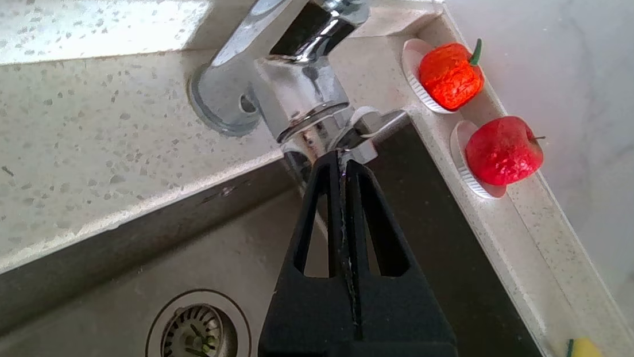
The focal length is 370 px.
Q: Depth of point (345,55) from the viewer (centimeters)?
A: Somewhere near 39.5 cm.
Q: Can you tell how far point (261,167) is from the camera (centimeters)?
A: Its depth is about 26.7 cm.
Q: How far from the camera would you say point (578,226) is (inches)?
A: Point (578,226) sits about 19.3 in away.
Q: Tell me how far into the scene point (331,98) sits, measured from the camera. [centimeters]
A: The camera is 20.2 cm from point (331,98).
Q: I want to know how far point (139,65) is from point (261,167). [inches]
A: It's about 4.0 in.
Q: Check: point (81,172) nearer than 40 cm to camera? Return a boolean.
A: true
